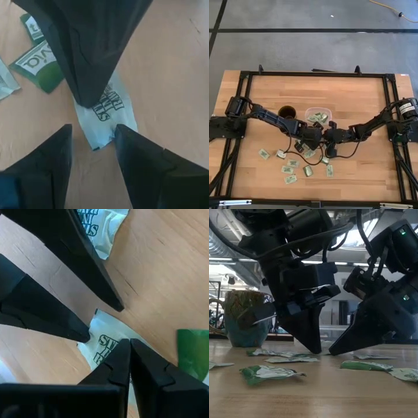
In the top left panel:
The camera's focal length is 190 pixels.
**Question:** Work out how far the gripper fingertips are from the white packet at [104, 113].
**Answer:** approx 1.5 cm

